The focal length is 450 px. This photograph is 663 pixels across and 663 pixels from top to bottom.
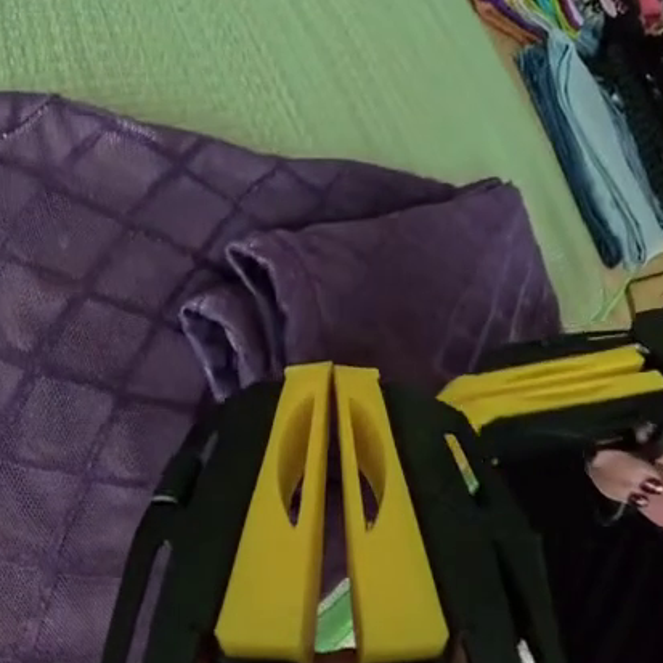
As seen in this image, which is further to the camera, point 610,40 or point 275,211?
point 610,40

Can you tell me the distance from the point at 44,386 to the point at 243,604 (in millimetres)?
120

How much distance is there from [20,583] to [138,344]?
100mm

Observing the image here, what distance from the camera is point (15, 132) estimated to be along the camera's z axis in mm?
151

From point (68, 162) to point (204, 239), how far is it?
2.74 inches

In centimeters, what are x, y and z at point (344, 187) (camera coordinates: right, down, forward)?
(0.8, -9.0, 27.5)

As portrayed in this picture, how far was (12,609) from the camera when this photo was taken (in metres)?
0.113

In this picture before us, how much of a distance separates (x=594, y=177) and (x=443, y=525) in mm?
759

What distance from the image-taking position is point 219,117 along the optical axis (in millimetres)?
245

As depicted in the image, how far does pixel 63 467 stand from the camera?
13.8 cm

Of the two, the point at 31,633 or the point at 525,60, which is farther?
the point at 525,60

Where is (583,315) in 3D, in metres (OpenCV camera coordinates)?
(0.336, -0.029, 0.552)

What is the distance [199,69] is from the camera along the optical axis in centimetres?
24.3

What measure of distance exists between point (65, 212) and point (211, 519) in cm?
14.5

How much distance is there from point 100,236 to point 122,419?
74 millimetres

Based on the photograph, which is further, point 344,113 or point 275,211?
point 344,113

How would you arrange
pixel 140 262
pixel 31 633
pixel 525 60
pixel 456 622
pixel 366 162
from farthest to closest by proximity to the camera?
pixel 525 60 > pixel 366 162 > pixel 140 262 > pixel 31 633 > pixel 456 622

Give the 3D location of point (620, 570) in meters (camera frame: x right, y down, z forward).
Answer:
(0.243, 0.193, 0.295)

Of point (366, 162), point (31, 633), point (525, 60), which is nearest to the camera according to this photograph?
point (31, 633)

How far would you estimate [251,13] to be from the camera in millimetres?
284

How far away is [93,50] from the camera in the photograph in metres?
0.200

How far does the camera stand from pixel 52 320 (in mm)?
148

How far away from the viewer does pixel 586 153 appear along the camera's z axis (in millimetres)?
648
